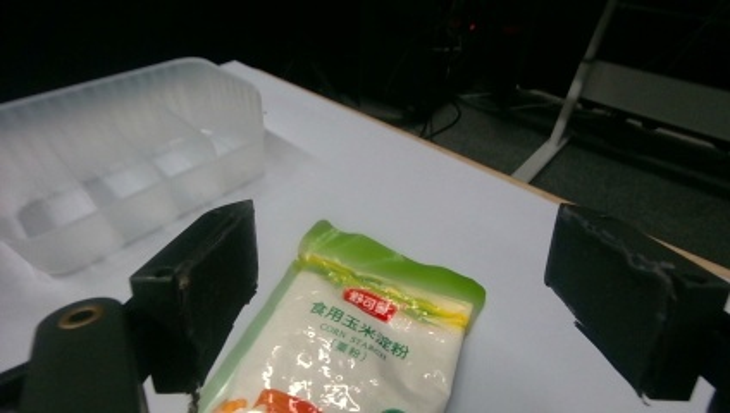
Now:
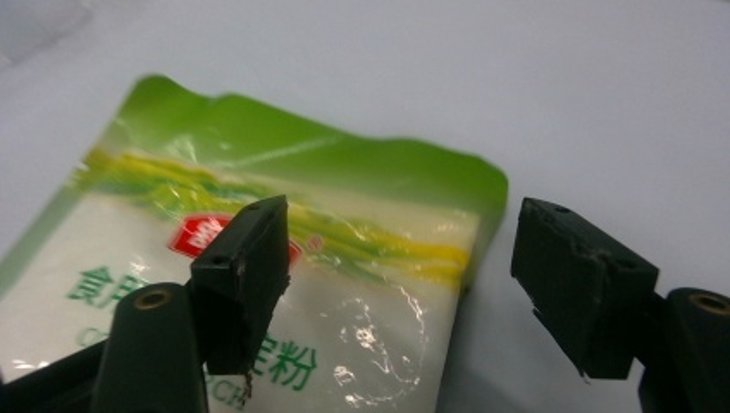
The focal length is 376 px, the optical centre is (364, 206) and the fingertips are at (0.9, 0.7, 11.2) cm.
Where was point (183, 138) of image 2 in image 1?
[336, 251]
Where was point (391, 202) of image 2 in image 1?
[434, 292]
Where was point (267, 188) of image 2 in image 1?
[379, 281]
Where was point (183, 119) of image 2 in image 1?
[334, 242]
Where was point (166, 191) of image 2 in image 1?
[335, 275]
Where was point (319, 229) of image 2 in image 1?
[405, 301]
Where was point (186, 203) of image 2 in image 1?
[345, 282]
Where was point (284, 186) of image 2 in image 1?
[387, 281]
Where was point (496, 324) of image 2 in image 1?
[476, 367]
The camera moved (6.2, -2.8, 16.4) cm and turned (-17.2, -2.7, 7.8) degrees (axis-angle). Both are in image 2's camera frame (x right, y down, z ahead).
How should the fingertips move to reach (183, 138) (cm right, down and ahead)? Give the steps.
In image 1: (336, 251)
Lens distortion: small
Corrected for the turn = (336, 251) rotated by (17.2, 2.7, -7.8) degrees = (352, 140)
Shift in x = 352 - 183 = 169 px
Pixels from centre = 352 - 364 = -12 px
Depth = (focal length × move right - pixels from centre × move ahead) / shift = (376 × 6.2 - (-12) × 16.4) / 169 = (2331.2 - (-196.8)) / 169 = 2528 / 169 = 15.0 cm
Right of the camera = (x - centre x) × depth / focal length = (183 - 364) × 15.0 / 376 = -7.2 cm
Down from the camera = (y - centre y) × depth / focal length = (138 - 206) × 15.0 / 376 = -2.7 cm
Offset = (right, down, depth) - fingertips = (-7.2, -2.7, 15.0) - (0.9, 0.7, 11.2) = (-8.1, -3.4, 3.8) cm
Between the fingers? no
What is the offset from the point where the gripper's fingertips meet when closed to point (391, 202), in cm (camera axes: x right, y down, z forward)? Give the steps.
In image 1: (434, 292)
Lens distortion: small
Corrected for the turn = (434, 292) rotated by (17.2, 2.7, -7.8) degrees = (454, 167)
Shift in x = 454 - 391 = 63 px
Pixels from centre = 454 - 364 = 90 px
Depth = (focal length × move right - pixels from centre × move ahead) / shift = (376 × 6.2 - 90 × 16.4) / 63 = (2331.2 - 1476) / 63 = 855.2 / 63 = 13.6 cm
Right of the camera = (x - centre x) × depth / focal length = (391 - 364) × 13.6 / 376 = 1.0 cm
Down from the camera = (y - centre y) × depth / focal length = (202 - 206) × 13.6 / 376 = -0.1 cm
Offset = (right, down, depth) - fingertips = (1.0, -0.1, 13.6) - (0.9, 0.7, 11.2) = (0.1, -0.8, 2.4) cm
Between the fingers? no
